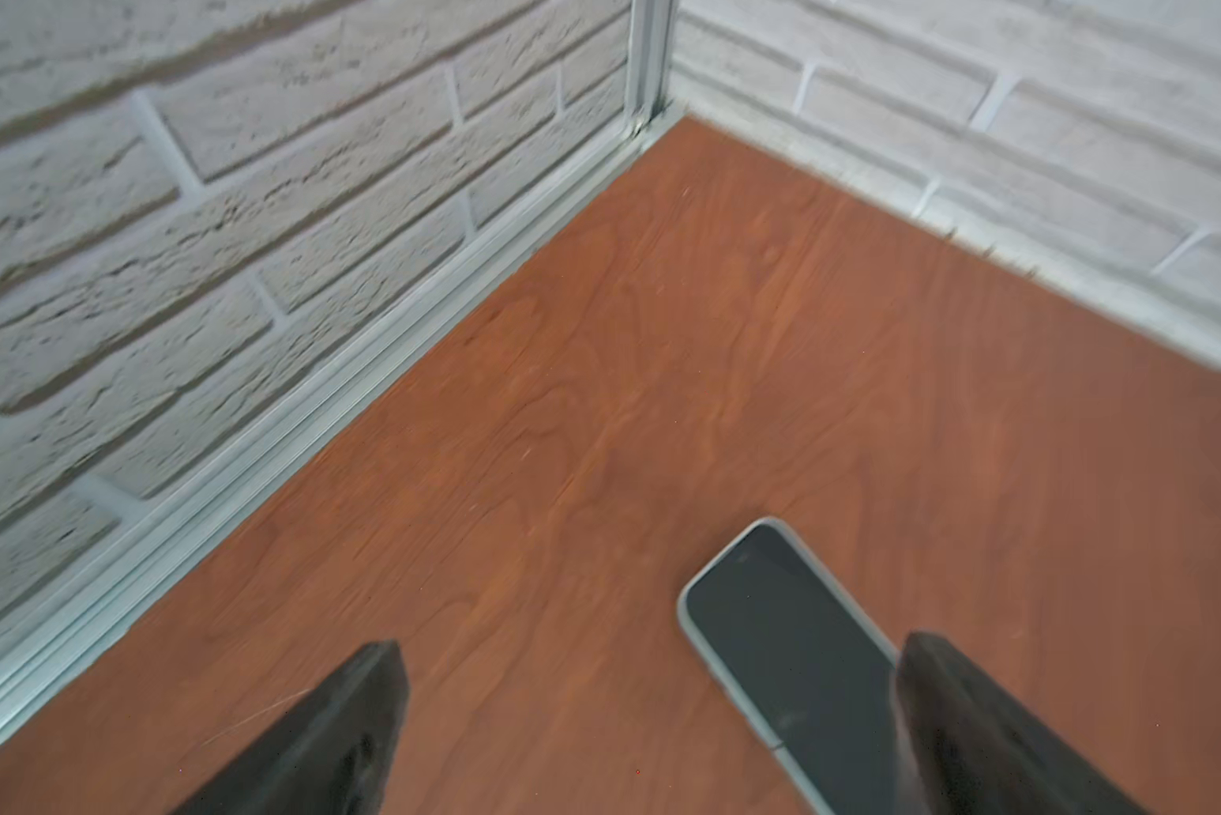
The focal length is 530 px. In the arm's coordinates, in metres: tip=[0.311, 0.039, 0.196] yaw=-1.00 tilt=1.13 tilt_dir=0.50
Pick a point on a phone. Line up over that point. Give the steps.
Phone: pixel (797, 654)
Going straight down, the gripper lands at: (599, 729)
Gap right in the image: about 0.095 m
Gap up in the image: about 0.029 m
Image right, in the arm's axes = (cos(yaw), sin(yaw)) = (cos(-1.00), sin(-1.00)) = (0.540, -0.841)
Image up, in the arm's axes = (-sin(yaw), cos(yaw)) = (0.841, 0.540)
Move = gap right * image right + gap up * image up = 0.095 * (0.540, -0.841) + 0.029 * (0.841, 0.540) = (0.076, -0.064) m
New position = tip + move = (0.311, 0.039) + (0.076, -0.064) = (0.387, -0.025) m
Length of the move = sqrt(0.076^2 + (-0.064)^2) = 0.099 m
Lined up before moving (within 0.02 m)? 0.099 >= 0.02, so no
